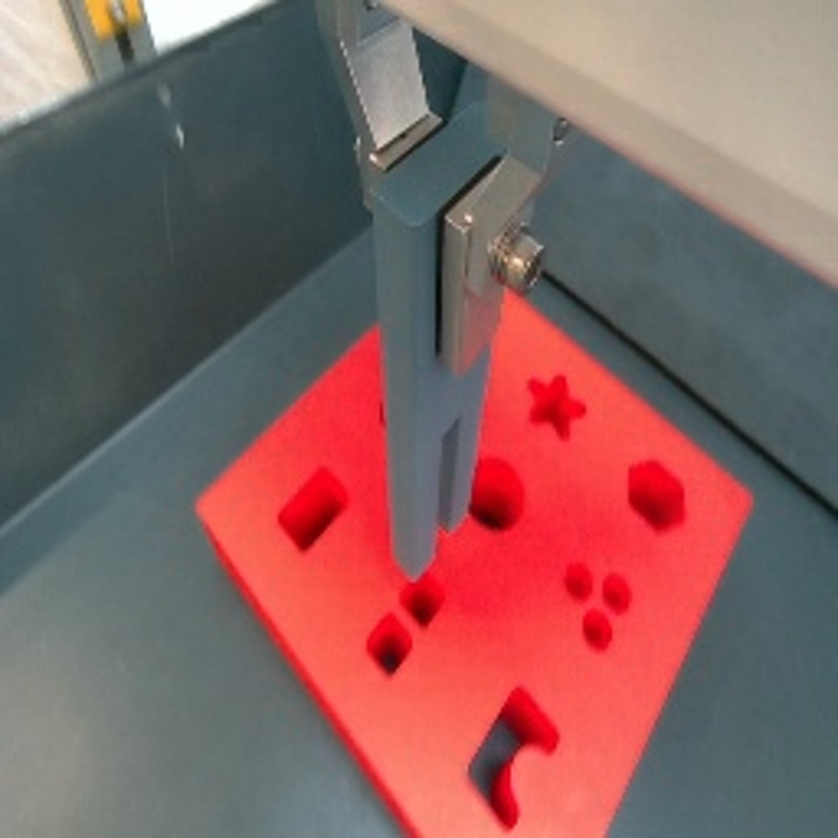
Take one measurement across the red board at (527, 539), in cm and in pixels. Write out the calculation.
Actual size ≈ 23.4 cm
Opposite edges: (341, 727), (655, 412)
Apparent size = √((655 − 341)² + (727 − 412)²) = 445 px
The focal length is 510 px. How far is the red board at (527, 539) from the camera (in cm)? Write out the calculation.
Distance = focal length × actual size ÷ apparent size = 510 × 23.4 ÷ 445 = 26.8 cm
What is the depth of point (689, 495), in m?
0.297
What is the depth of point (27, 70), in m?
0.349
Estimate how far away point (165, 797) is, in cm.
26.2
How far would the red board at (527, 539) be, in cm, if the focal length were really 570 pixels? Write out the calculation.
Distance = focal length × actual size ÷ apparent size = 570 × 23.4 ÷ 445 = 30.0 cm
